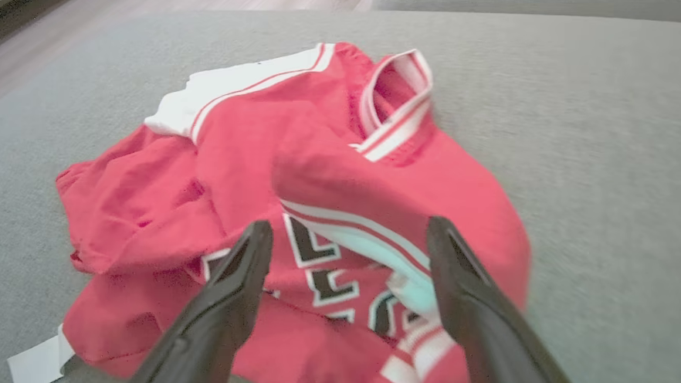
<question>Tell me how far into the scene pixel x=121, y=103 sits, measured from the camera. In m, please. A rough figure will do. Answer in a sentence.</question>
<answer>The distance from the camera to pixel x=121, y=103 is 0.35 meters.</answer>
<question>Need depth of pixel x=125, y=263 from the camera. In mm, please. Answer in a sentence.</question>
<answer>From the lens, pixel x=125, y=263 is about 167 millimeters away.</answer>
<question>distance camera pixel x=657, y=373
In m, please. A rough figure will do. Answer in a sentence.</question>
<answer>The camera sees pixel x=657, y=373 at a depth of 0.15 meters.</answer>
